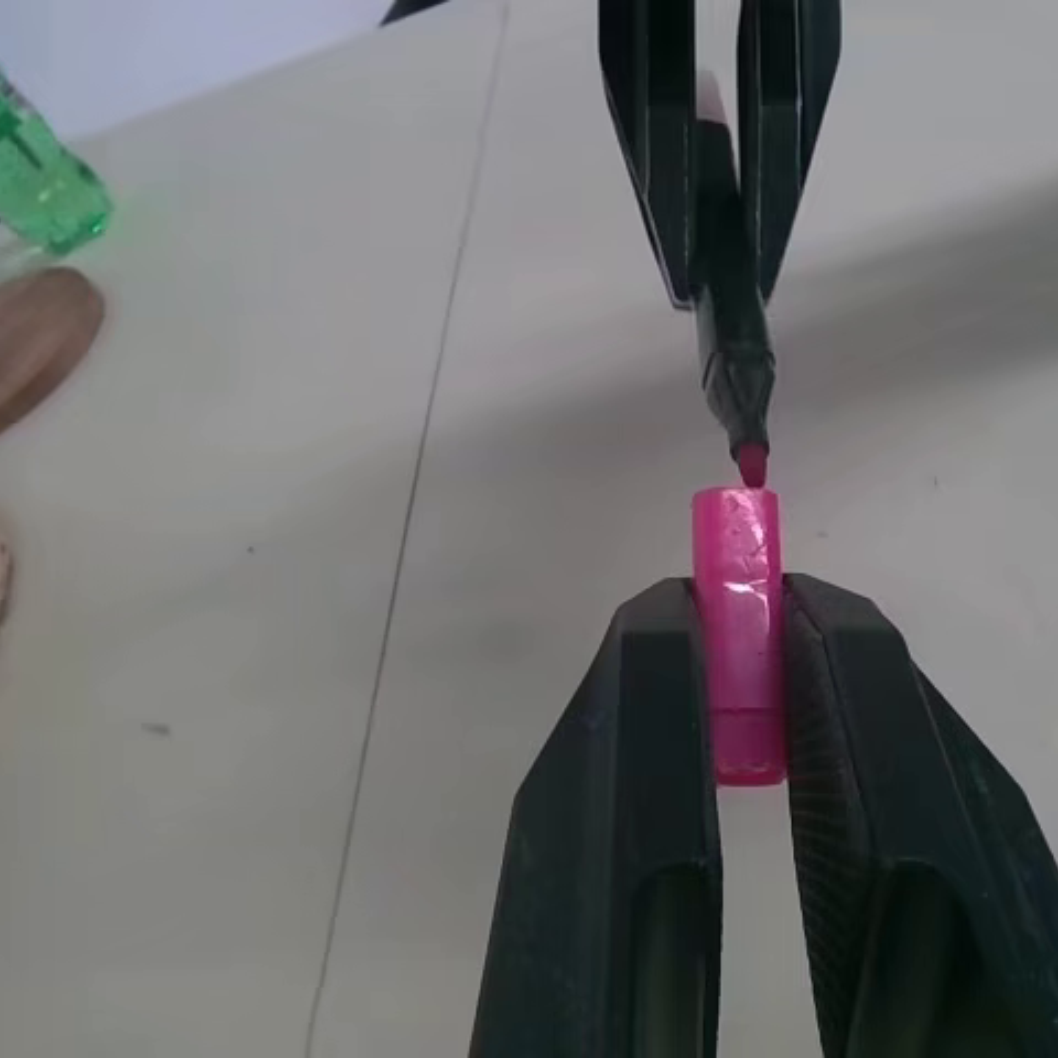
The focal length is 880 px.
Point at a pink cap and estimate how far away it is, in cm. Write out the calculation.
Pixel: (732, 519)
Endpoints: (735, 487), (746, 785)
Apparent size = sqrt((746 - 735)^2 + (785 - 487)^2) = 298 px
True size: about 3.3 cm
Distance from the camera = focal length * true size / apparent size = 880 * 3.3 / 298 = 9.7 cm
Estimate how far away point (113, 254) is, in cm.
58.4
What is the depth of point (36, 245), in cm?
61.0
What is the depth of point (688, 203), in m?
0.123
